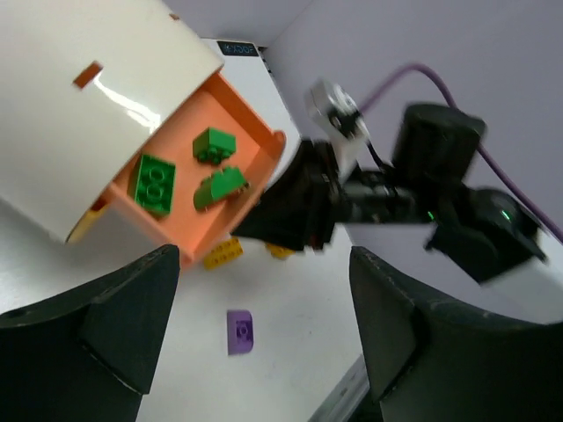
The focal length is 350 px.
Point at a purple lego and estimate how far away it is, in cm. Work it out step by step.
Position in the image: (239, 320)
Endpoints: (240, 310), (240, 353)
Size in pixels = 353 - 310 = 43 px
Real size: about 6.0 cm
Distance = focal length * real size / size in pixels = 350 * 6.0 / 43 = 48.8 cm
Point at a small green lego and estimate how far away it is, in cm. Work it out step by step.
Position in the image: (151, 184)
Endpoints: (148, 211), (155, 157)
Size in pixels = sqrt((155 - 148)^2 + (211 - 157)^2) = 54 px
Real size: about 4.6 cm
Distance = focal length * real size / size in pixels = 350 * 4.6 / 54 = 29.8 cm
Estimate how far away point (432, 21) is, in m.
0.597
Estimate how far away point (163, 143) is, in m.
0.326
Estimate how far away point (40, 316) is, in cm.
7.3
